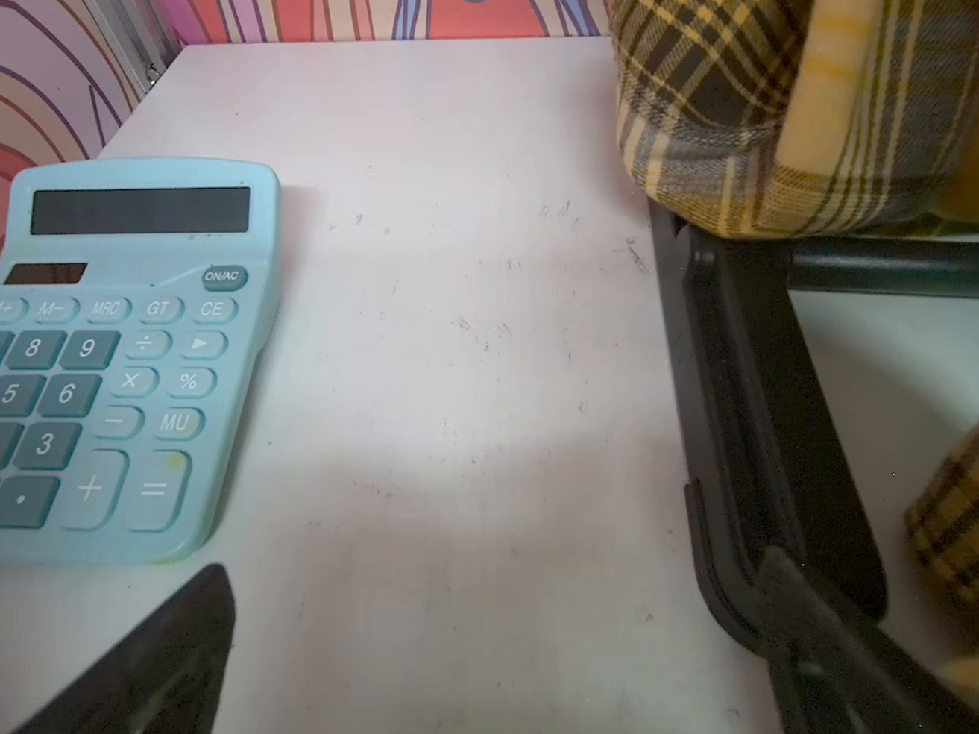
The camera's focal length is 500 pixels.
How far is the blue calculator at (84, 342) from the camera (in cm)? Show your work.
True size: about 14.6 cm
Edges: (19, 561), (140, 158)
Size in pixels = sqrt((140 - 19)^2 + (561 - 158)^2) = 421 px
Distance = focal length * true size / size in pixels = 500 * 14.6 / 421 = 17.3 cm
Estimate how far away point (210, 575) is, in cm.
8.8
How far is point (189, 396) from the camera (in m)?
0.18
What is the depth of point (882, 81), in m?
0.15
